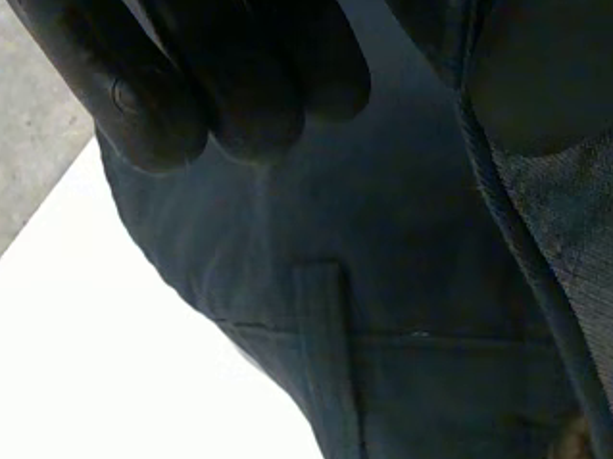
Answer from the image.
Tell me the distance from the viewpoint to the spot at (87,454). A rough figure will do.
The z-distance from the camera to the spot at (87,454) is 34 cm.
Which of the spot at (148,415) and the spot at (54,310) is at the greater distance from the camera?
For the spot at (148,415) versus the spot at (54,310), the deeper object is the spot at (54,310).
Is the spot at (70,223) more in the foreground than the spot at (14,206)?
yes
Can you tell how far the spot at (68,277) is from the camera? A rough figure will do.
The distance between the lens and the spot at (68,277) is 50 cm.
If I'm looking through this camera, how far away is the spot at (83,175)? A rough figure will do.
Measured from the camera, the spot at (83,175) is 63 cm away.
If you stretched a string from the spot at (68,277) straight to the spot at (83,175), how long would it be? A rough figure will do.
The spot at (68,277) and the spot at (83,175) are 15 cm apart.
